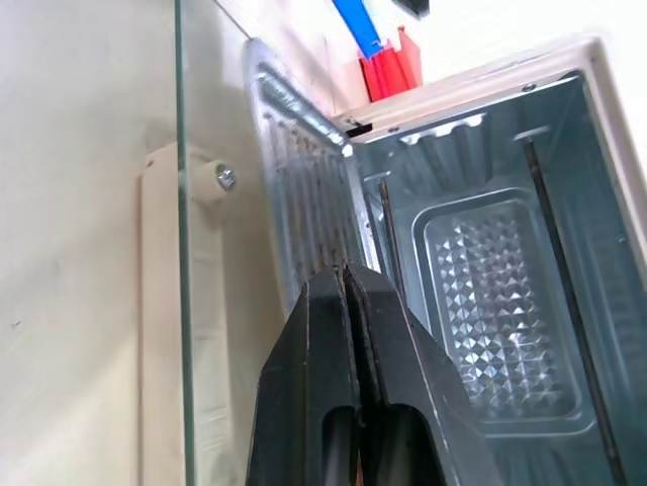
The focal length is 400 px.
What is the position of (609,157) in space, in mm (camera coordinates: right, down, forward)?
(161, -47, 218)

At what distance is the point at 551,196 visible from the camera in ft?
1.017

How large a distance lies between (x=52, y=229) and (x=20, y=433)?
64 millimetres

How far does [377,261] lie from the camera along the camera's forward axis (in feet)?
0.986

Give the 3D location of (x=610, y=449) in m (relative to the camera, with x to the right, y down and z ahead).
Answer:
(0.206, 0.146, 0.279)

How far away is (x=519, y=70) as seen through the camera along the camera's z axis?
0.250 meters

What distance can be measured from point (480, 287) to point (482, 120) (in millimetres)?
165

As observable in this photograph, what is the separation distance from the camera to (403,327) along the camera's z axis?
0.069 meters

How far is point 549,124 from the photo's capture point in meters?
0.274

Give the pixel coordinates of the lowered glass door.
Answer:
[186,244]

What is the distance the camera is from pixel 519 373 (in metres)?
0.347

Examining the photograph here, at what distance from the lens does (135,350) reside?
6.04 inches

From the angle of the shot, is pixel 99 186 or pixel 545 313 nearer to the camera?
pixel 99 186

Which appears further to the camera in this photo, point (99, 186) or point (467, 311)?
point (467, 311)

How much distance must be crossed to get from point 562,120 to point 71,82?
0.288 meters

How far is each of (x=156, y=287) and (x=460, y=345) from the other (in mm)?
302

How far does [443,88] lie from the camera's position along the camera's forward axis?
10.50 inches

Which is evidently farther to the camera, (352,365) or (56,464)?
(56,464)
